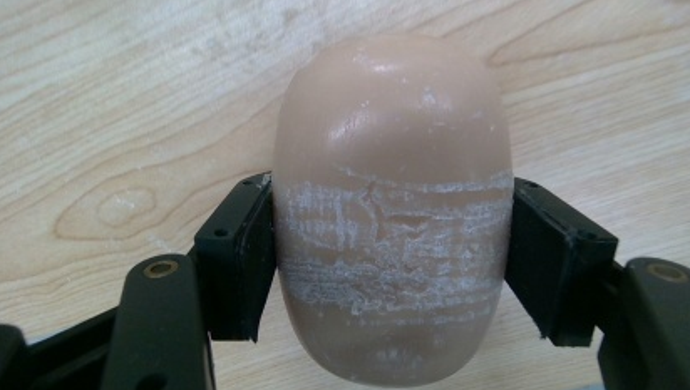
Question: Estimate depth: pixel (446, 87). (in cm) Digits only.
Answer: 7.6

Question: How much deeper does pixel (501, 354) sit in the image than pixel (597, 305)? (in cm) Digits only.
Answer: 6.5

Question: Find the distance between pixel (285, 365) and the camera. (in cm) Digits only.
Answer: 14.5

Question: Could you estimate how far pixel (665, 203) is from the camera? (in cm) Digits only.
Answer: 11.7

